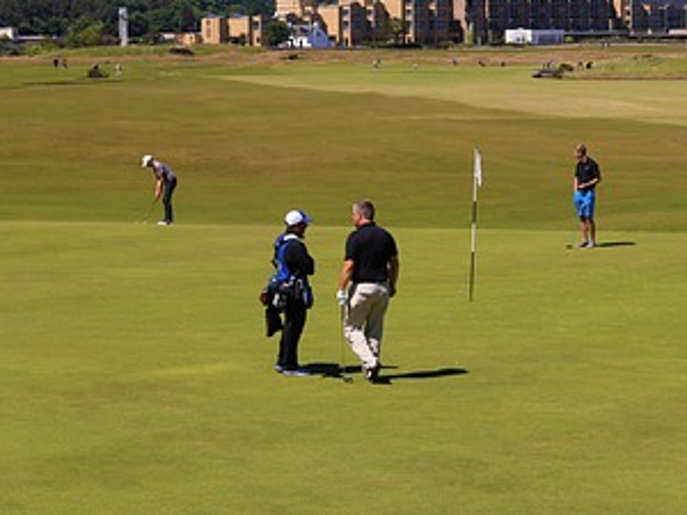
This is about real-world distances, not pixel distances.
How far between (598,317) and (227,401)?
28.2 ft

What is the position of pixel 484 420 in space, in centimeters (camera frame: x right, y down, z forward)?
(150, 173, 2047)

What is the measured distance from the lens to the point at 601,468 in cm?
1808

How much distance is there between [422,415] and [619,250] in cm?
1891

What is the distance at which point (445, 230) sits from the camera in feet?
149

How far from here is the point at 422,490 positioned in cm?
1712

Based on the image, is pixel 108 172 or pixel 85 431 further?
pixel 108 172

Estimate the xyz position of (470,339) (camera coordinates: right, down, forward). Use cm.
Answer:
(174, 113, 2626)

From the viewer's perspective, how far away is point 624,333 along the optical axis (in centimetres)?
2671

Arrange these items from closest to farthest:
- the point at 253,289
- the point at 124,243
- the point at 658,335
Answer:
1. the point at 658,335
2. the point at 253,289
3. the point at 124,243

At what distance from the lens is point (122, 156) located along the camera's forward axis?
77918mm

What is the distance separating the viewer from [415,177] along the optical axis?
67959 mm

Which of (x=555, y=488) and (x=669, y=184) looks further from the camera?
(x=669, y=184)

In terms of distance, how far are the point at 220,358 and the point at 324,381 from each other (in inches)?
77.1

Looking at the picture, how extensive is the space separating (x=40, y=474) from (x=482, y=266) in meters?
18.7

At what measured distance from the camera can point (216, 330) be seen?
88.3 feet

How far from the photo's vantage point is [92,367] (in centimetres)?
2372

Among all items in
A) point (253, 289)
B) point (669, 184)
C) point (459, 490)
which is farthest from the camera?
point (669, 184)

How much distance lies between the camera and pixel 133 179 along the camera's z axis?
6825cm

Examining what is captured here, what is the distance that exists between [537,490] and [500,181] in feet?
159

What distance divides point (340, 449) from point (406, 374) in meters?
4.56

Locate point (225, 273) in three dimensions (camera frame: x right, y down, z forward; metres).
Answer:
(-2.09, 0.28, 34.20)

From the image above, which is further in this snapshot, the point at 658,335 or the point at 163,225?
the point at 163,225
